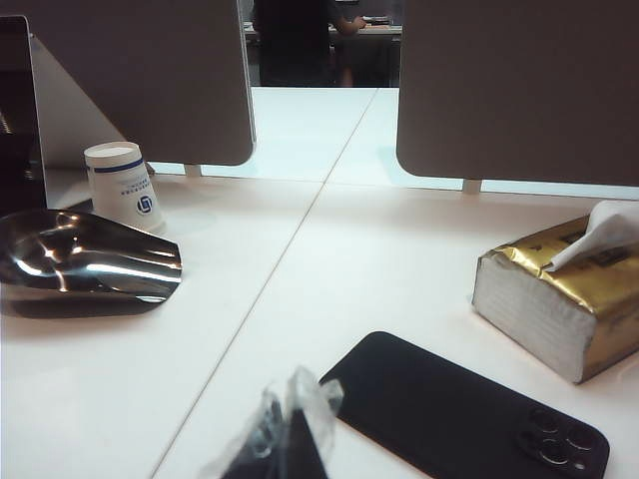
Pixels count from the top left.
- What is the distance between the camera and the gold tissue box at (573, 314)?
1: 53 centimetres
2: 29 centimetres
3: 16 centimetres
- 2
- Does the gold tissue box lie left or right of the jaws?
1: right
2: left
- 1
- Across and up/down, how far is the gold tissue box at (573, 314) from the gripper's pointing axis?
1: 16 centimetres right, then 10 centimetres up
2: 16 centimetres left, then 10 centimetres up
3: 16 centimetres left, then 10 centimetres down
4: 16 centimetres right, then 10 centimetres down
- 4
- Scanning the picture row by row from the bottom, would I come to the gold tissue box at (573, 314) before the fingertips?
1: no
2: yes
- 1
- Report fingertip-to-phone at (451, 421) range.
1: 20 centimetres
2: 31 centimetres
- 1
